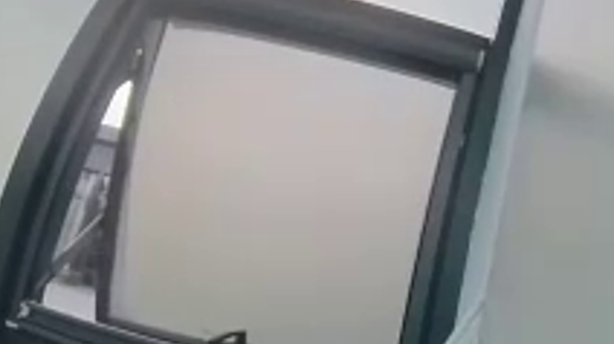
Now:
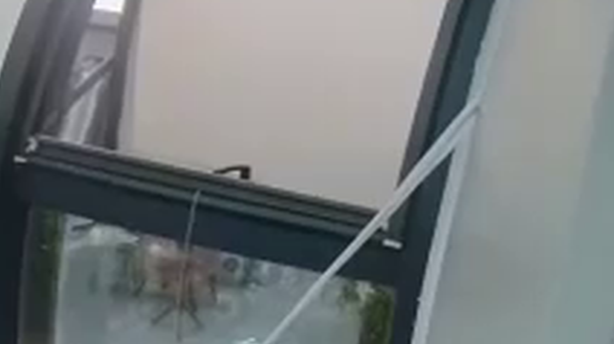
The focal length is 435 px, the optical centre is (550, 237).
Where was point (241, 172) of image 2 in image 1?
[237, 337]
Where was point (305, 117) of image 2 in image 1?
[299, 284]
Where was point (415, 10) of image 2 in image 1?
[405, 174]
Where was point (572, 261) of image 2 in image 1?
out of view
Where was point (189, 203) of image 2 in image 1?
out of view
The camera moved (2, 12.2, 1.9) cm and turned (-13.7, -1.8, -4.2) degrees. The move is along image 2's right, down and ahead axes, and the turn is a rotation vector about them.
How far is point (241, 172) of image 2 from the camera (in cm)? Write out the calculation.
In image 1: (237, 337)
Lens distortion: too large to triangulate
Depth by eye ≈ 87.7 cm
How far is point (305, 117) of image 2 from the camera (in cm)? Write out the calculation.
In image 1: (299, 284)
Lens distortion: too large to triangulate
Depth by eye ≈ 89.8 cm
